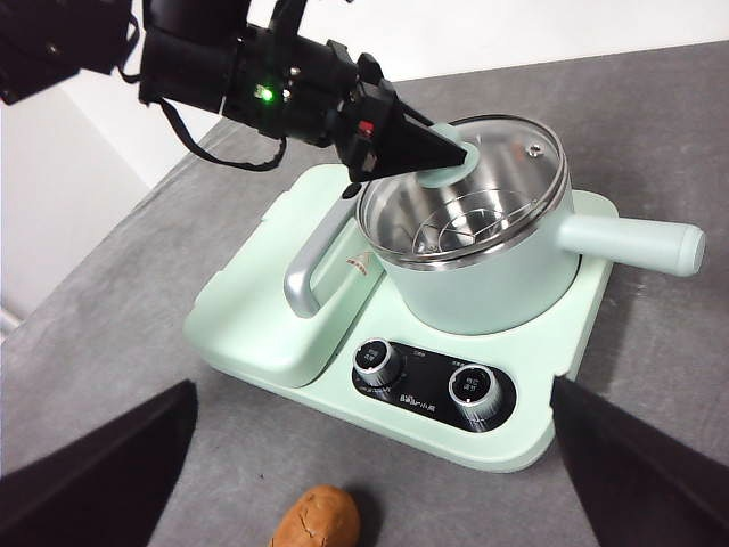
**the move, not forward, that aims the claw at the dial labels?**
3.2 centimetres to the right, 15.3 centimetres down

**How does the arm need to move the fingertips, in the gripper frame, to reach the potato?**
4.1 centimetres to the left, 21.9 centimetres down, 16.9 centimetres forward

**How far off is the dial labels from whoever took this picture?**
37.8 centimetres

